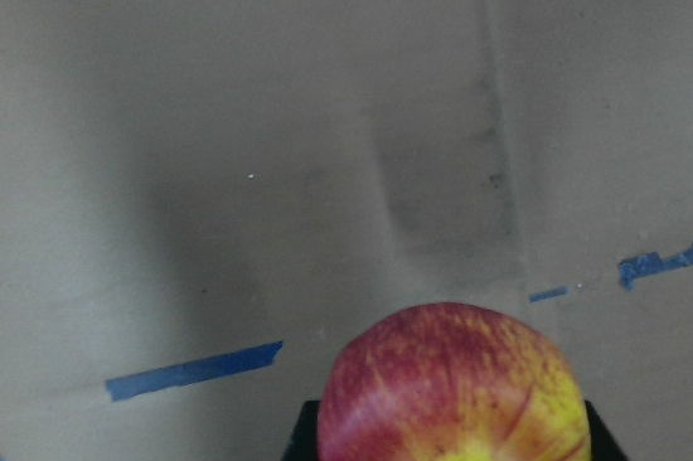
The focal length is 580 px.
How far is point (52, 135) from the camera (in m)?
0.216
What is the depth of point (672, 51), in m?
0.236
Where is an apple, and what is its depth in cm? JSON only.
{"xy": [451, 407], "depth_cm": 12.1}
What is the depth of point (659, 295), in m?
0.263
